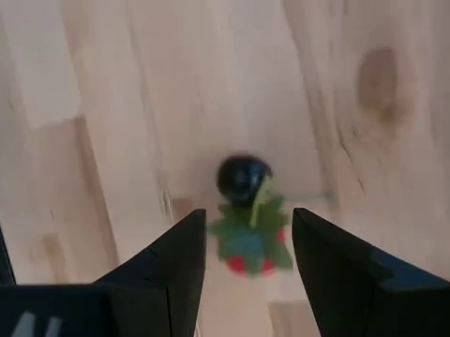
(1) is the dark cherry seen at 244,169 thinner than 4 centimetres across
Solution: yes
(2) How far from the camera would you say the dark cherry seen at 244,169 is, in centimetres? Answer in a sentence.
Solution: The estimated depth of the dark cherry seen at 244,169 from the camera is 14.5 centimetres.
